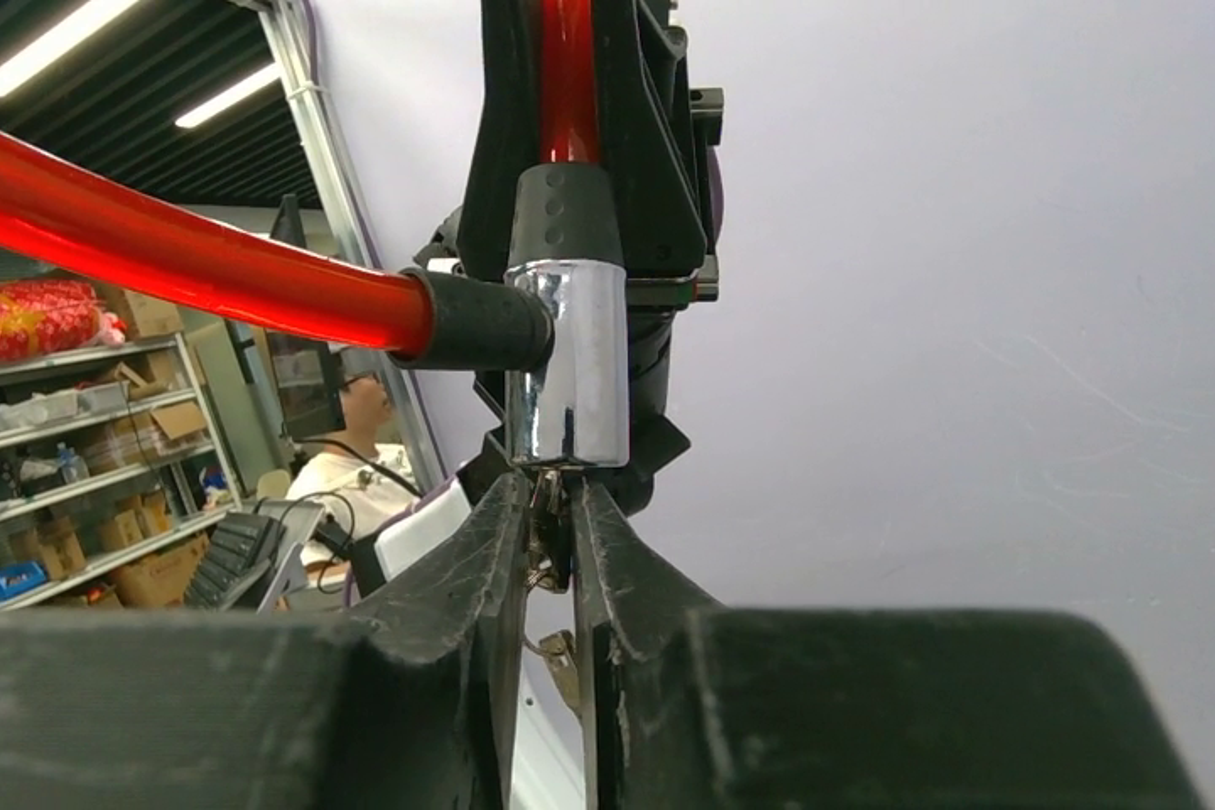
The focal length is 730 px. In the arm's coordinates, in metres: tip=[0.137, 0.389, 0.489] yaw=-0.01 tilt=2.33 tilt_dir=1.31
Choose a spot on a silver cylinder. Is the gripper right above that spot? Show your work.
Silver cylinder: pixel (567, 397)
Going straight down, the gripper lands at: (549, 489)
Offset right in the image ~ 0.009 m
Offset up in the image ~ -0.014 m, ignoring height (the point only appears above the landing spot because of the viewpoint)
Image right, in the arm's axes = (cos(yaw), sin(yaw)) = (cos(-0.01), sin(-0.01)) = (1.000, -0.010)
Image up, in the arm's axes = (-sin(yaw), cos(yaw)) = (0.010, 1.000)
Move = offset right * image right + offset up * image up = 0.009 * (1.000, -0.010) + (-0.014) * (0.010, 1.000) = (0.009, -0.014) m
Goal = tip + move = (0.137, 0.389) + (0.009, -0.014) = (0.146, 0.375) m
Length of the move = sqrt(0.009**2 + (-0.014)**2) = 0.017 m
Lined up (within 0.02 m)? 0.017 < 0.02, so yes
